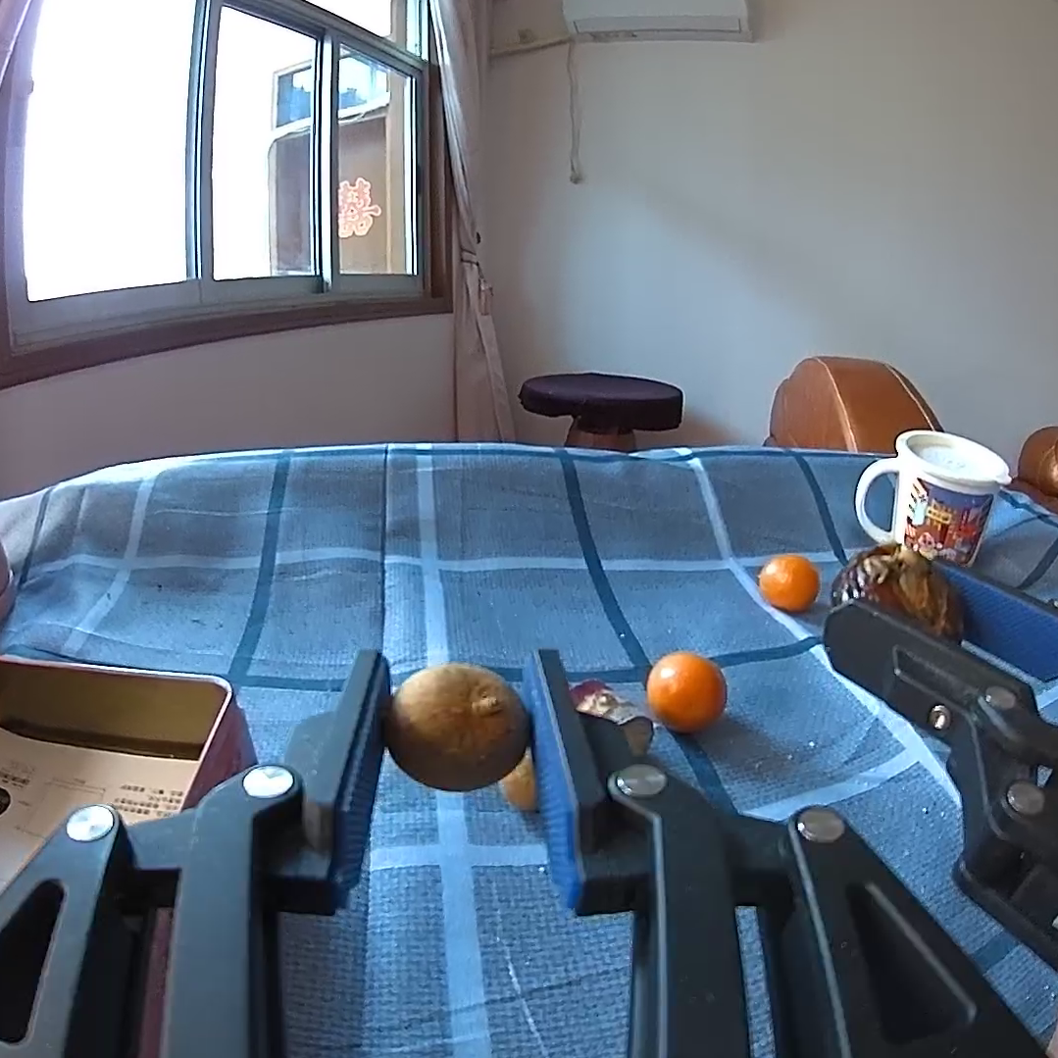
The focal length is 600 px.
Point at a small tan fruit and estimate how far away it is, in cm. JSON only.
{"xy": [459, 728], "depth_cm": 9.9}
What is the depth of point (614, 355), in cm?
241.4
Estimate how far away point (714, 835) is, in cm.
6.5
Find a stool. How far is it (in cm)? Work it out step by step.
Position in the image: (606, 409)
Edges: (520, 402), (680, 419)
Size in the image = sqrt((680 - 520)**2 + (419 - 402)**2) = 161 px
Physical size ~ 57.7 cm
Distance from the camera = focal length * physical size / size in the image = 600 * 57.7 / 161 = 215.0 cm
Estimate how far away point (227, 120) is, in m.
1.28
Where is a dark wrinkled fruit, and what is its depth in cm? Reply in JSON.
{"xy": [894, 578], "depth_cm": 11.0}
